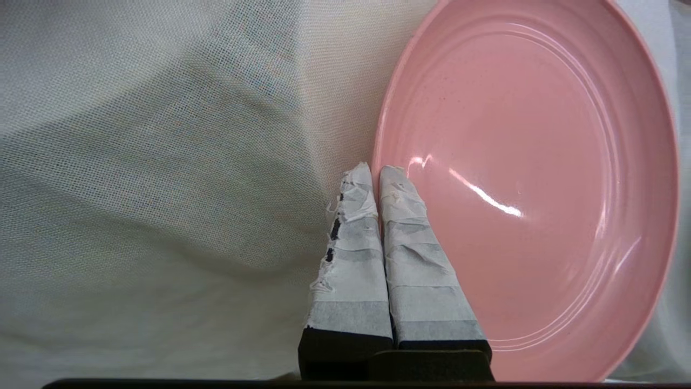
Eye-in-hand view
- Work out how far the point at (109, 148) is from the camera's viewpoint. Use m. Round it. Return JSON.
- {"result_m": 0.11}
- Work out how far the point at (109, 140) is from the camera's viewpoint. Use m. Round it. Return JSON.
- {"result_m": 0.11}
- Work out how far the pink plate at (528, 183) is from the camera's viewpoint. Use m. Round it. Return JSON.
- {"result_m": 0.19}
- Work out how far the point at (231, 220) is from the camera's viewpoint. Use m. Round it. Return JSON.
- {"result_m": 0.14}
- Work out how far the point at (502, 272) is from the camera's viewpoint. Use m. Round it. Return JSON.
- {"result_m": 0.19}
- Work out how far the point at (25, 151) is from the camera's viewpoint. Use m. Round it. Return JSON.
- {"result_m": 0.10}
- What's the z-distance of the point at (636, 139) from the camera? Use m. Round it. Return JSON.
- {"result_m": 0.20}
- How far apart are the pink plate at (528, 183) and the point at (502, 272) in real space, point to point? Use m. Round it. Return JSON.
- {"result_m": 0.05}
